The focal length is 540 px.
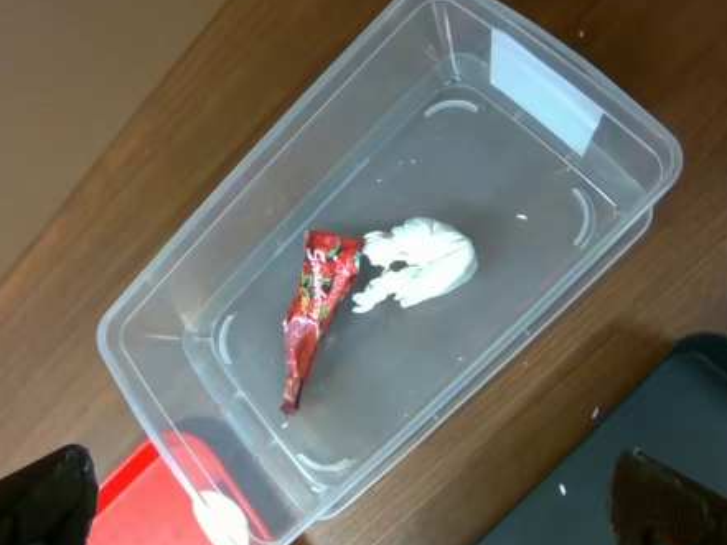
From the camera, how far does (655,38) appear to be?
0.37 m

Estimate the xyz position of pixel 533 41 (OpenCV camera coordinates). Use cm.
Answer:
(9.1, -12.4, 28.9)

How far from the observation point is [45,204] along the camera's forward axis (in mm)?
489

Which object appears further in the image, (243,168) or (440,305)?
(440,305)

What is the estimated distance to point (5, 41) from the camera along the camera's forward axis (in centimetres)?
36.8

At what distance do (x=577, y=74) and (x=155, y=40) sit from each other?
13.84 inches

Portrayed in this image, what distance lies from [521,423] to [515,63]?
22.9cm

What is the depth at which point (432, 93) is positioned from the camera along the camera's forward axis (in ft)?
1.31

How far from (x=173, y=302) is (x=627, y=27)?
1.219ft

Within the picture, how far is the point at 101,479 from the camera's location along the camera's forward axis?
1.457 ft

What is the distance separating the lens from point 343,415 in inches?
15.23

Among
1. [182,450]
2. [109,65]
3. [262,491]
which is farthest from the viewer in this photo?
[109,65]

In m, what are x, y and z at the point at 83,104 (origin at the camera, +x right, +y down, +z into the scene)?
(-0.238, -0.143, 0.447)

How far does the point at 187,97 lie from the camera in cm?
47.6

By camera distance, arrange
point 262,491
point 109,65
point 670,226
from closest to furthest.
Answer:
point 670,226 < point 262,491 < point 109,65

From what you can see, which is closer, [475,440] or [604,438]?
[604,438]

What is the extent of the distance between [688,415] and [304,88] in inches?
14.31

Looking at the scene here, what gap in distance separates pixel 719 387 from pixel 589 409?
0.247 feet

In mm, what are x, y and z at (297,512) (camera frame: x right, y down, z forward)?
(-46, 168, 371)

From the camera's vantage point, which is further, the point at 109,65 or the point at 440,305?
the point at 109,65

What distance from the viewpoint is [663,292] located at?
0.34 meters

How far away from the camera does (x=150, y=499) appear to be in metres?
0.42

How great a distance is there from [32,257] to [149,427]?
284 millimetres
